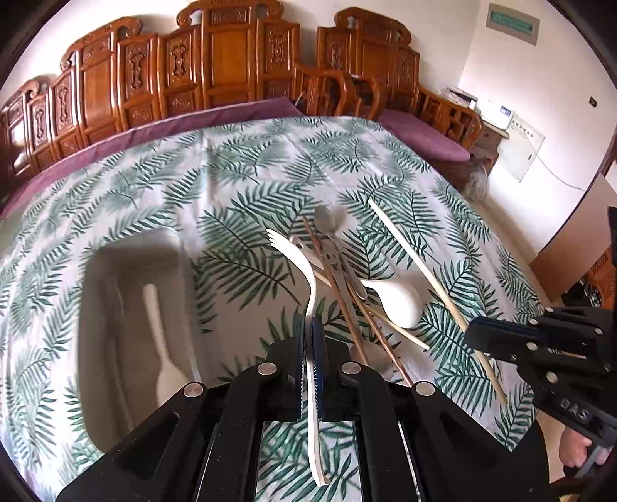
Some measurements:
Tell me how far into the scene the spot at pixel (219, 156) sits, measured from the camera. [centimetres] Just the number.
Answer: 40.2
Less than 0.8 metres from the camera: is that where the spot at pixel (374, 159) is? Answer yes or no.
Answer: Yes.
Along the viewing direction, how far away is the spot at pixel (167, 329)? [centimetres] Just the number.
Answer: 19.9
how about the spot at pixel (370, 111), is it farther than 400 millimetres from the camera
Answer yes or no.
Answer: Yes.
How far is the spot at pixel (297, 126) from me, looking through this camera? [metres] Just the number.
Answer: 0.519
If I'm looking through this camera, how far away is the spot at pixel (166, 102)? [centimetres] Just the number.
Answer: 79.5
